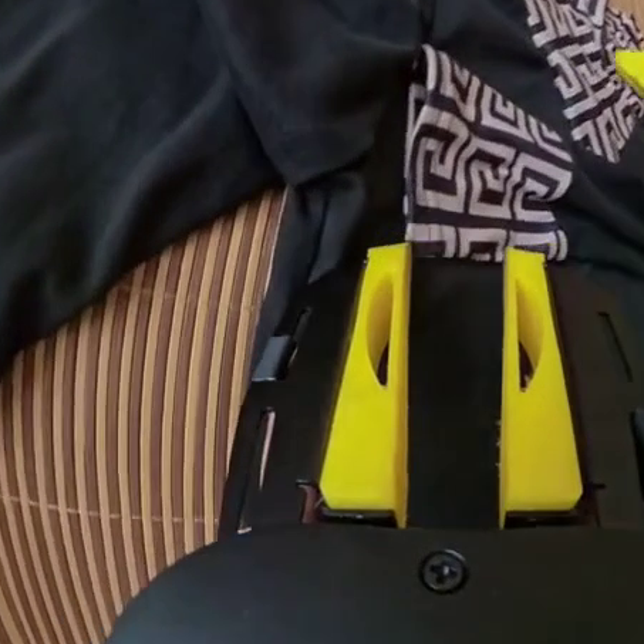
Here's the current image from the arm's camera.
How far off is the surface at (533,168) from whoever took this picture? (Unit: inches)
Approximately 9.5 inches.
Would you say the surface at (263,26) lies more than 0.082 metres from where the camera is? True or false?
true
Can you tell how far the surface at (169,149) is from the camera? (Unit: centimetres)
The camera is 16.6 centimetres from the surface at (169,149).
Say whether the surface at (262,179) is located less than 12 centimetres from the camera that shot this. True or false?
false
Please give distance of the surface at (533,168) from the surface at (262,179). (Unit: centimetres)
I get 19.0 centimetres.
